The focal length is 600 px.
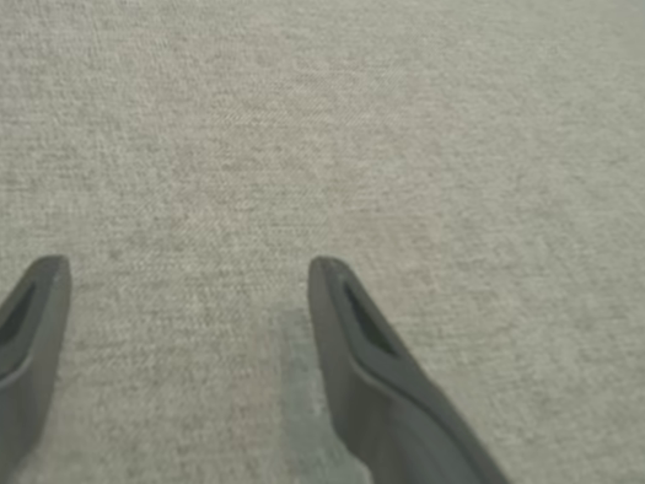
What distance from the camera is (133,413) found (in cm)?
8.9

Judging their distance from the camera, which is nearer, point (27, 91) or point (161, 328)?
point (161, 328)

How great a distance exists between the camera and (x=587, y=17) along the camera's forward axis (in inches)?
11.19

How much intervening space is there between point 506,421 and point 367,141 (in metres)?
0.074

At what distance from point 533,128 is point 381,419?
134mm

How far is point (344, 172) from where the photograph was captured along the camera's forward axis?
0.146m

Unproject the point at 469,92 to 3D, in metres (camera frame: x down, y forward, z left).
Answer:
(-0.045, 0.194, -0.043)

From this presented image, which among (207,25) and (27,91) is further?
(207,25)

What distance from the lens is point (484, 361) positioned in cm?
12.3

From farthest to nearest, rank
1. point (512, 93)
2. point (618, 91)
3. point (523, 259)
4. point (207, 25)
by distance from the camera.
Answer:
1. point (618, 91)
2. point (512, 93)
3. point (207, 25)
4. point (523, 259)

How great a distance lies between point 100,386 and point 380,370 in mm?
43

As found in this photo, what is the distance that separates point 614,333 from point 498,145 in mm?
59

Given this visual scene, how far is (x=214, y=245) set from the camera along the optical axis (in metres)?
0.117

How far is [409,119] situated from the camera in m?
0.172

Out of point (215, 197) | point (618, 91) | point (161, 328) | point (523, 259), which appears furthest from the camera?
point (618, 91)

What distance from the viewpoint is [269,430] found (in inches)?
3.79

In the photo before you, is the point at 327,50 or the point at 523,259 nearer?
the point at 523,259

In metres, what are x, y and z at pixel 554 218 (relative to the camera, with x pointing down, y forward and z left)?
(-0.006, 0.163, -0.055)

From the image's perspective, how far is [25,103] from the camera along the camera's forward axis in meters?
0.124

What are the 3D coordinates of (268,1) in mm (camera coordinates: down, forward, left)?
(-79, 198, 17)

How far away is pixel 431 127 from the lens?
0.566 ft
